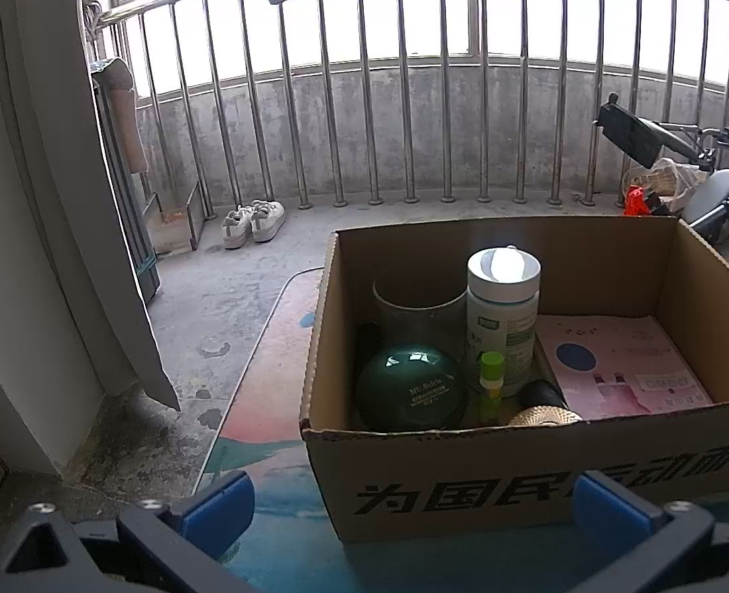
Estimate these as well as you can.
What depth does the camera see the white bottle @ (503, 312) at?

Roughly 351 millimetres.

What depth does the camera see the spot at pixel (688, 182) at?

Roughly 1486 millimetres.

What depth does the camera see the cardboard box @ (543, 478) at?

Roughly 244 millimetres.

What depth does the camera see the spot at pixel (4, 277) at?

Roughly 841 millimetres.

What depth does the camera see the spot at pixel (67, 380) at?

Roughly 1042 millimetres.

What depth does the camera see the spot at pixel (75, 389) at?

Roughly 1067 millimetres.

